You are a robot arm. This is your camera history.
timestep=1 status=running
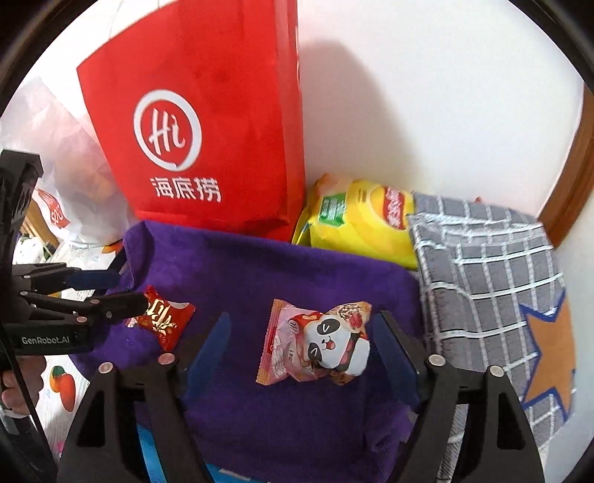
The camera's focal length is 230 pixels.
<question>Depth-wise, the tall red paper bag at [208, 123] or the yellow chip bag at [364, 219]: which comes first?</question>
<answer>the tall red paper bag</answer>
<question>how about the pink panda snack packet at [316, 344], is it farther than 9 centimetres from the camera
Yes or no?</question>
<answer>yes</answer>
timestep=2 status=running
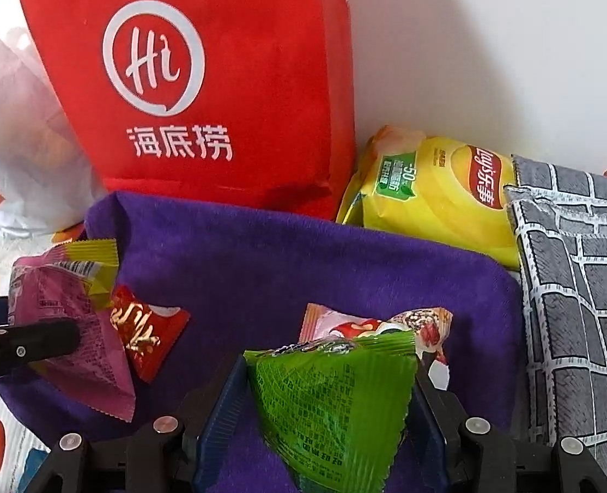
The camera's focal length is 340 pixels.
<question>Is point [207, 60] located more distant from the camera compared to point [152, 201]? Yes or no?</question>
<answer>no</answer>
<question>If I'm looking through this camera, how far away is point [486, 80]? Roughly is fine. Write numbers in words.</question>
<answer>twenty-three centimetres</answer>
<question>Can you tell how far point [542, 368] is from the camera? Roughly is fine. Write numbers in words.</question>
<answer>thirteen centimetres</answer>
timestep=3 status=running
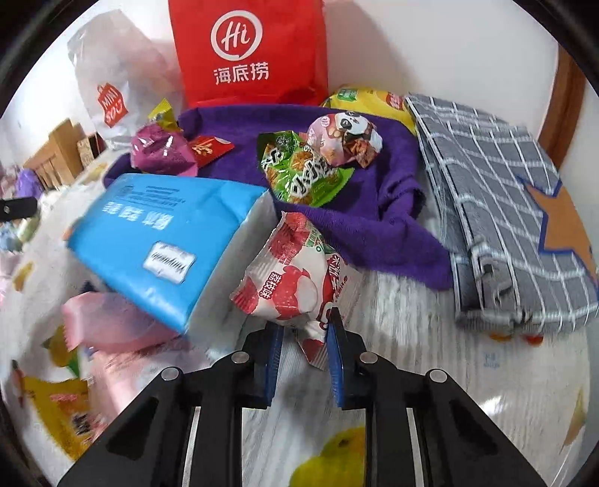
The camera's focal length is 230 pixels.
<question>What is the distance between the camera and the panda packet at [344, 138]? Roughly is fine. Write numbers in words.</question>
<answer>nineteen centimetres</answer>
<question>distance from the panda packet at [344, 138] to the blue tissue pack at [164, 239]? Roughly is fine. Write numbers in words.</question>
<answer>seventeen centimetres</answer>
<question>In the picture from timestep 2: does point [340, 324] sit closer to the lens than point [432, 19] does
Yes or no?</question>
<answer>yes</answer>
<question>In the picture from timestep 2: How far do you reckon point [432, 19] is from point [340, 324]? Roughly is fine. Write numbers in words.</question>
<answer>twenty-four centimetres</answer>
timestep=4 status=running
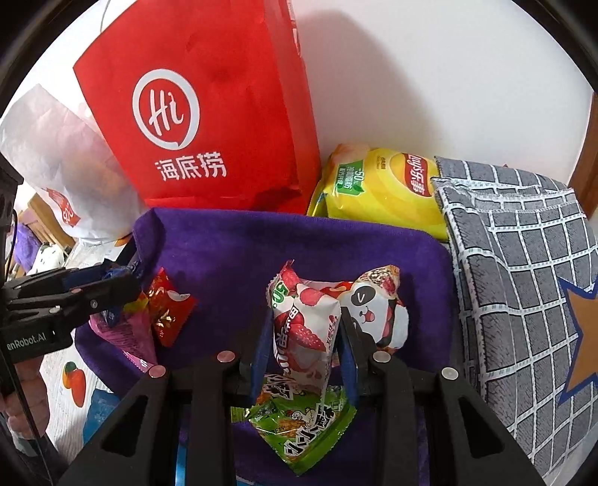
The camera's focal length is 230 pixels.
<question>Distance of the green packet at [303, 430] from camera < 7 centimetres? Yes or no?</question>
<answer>no</answer>
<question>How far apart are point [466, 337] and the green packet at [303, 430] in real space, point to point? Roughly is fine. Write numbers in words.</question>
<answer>fourteen centimetres</answer>
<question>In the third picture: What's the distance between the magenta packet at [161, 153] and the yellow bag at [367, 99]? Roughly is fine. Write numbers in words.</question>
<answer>twenty-eight centimetres</answer>
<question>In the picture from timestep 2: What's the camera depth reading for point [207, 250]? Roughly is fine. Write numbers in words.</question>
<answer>twenty-six centimetres</answer>
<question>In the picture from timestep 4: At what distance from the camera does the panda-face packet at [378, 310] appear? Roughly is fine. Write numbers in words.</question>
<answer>twelve centimetres</answer>
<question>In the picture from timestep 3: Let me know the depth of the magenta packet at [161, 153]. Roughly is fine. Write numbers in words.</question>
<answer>twenty centimetres</answer>
